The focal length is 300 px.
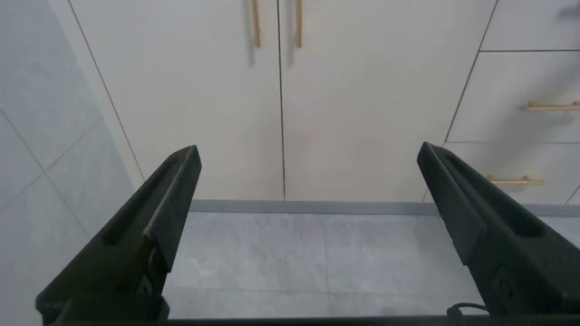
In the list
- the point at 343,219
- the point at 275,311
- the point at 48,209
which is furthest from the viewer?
the point at 343,219

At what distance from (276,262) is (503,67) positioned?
762 millimetres

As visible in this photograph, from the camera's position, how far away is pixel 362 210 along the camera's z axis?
1010 millimetres

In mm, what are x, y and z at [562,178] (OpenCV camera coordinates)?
(792, 34, 829)

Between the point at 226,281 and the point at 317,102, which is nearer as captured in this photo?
the point at 317,102

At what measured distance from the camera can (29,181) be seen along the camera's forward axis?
542 millimetres

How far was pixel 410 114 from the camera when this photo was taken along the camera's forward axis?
0.706m

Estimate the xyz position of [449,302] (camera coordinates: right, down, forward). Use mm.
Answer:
(432, 366, 772)

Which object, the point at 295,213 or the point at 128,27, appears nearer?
the point at 128,27

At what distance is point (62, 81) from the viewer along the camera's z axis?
61.0 centimetres

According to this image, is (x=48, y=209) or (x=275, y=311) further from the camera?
(x=275, y=311)

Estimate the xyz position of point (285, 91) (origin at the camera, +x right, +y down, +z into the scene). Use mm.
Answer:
(-9, -175, 682)

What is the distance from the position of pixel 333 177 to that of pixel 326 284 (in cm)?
30.6

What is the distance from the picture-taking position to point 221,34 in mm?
603

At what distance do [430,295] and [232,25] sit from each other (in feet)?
2.745

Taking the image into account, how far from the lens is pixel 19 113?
52.0 cm

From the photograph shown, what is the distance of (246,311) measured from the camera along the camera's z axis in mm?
765

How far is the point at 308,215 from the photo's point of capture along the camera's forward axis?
1020mm

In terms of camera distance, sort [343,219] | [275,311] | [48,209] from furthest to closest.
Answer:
[343,219] → [275,311] → [48,209]

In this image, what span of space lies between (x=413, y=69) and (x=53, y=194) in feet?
2.663

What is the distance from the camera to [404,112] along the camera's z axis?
70.5 centimetres

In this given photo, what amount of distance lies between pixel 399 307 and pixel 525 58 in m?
0.661

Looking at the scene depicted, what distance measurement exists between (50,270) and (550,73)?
1154 millimetres
